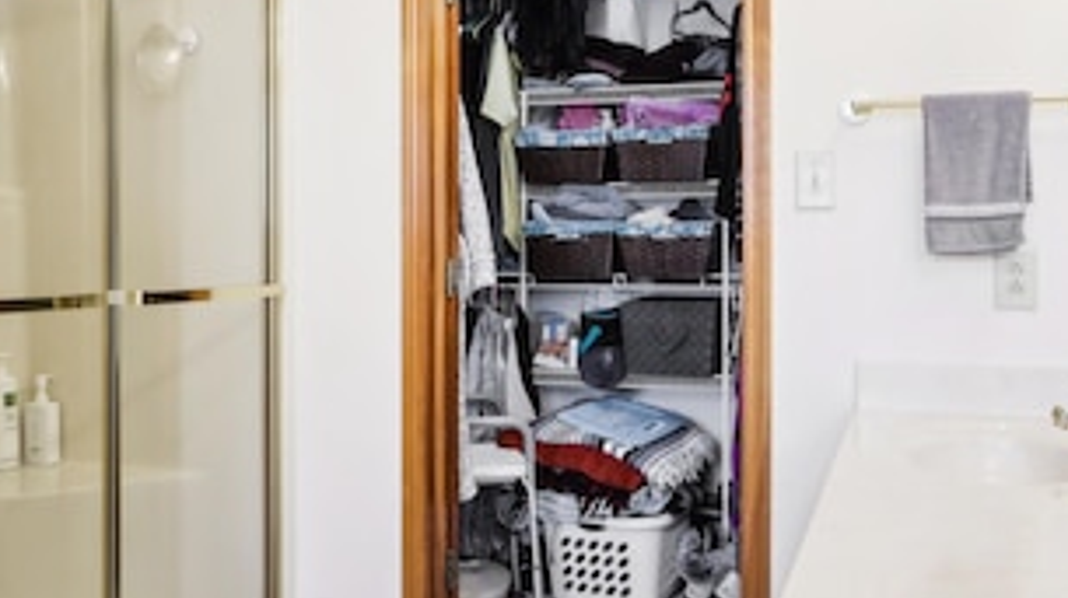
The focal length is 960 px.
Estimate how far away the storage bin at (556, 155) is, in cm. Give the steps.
Edge pixels: (518, 160), (606, 158)
Real size ~ 27.4 cm
Apparent size = sqrt((606 - 518)**2 + (160 - 158)**2) = 88 px
Depth = focal length * real size / apparent size = 960 * 27.4 / 88 = 298.9 cm
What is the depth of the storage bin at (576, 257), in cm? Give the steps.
Edge pixels: (527, 257), (615, 257)
Real size ~ 27.7 cm
Apparent size = 615 - 527 = 88 px
Depth = focal length * real size / apparent size = 960 * 27.7 / 88 = 302.2 cm
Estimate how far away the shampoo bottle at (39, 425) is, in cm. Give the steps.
Edge pixels: (42, 373), (41, 467)
Real size ~ 20.3 cm
Apparent size = sqrt((42 - 41)**2 + (467 - 373)**2) = 94 px
Depth = focal length * real size / apparent size = 960 * 20.3 / 94 = 207.3 cm
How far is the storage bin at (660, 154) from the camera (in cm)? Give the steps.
Edge pixels: (613, 156), (708, 153)
Real size ~ 29.0 cm
Apparent size = sqrt((708 - 613)**2 + (156 - 153)**2) = 95 px
Depth = focal length * real size / apparent size = 960 * 29.0 / 95 = 293.1 cm
